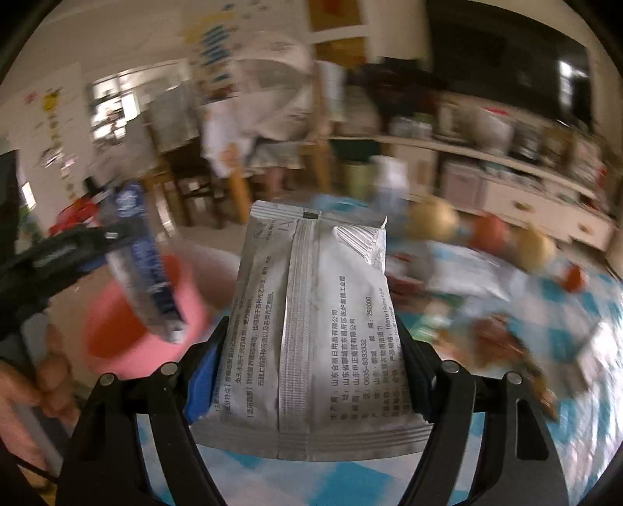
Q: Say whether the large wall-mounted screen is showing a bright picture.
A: no, it's dark
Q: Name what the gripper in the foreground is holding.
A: a silver packet
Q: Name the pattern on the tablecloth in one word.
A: checkered
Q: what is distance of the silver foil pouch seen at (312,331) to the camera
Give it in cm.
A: 9.4
